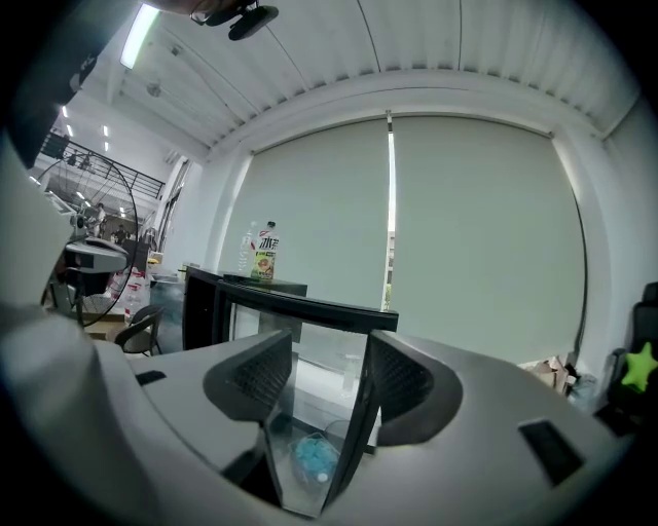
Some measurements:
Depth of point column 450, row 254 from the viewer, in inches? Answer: Close to 32 inches.
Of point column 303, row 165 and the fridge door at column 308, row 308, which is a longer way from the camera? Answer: Probably point column 303, row 165.
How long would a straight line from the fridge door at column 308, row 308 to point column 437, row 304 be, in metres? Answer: Straight line: 0.85 metres.
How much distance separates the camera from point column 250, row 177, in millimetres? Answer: Depth: 1692 millimetres.
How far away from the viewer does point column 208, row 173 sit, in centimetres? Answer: I'd say 191 centimetres.
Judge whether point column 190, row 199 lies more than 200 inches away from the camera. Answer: No.
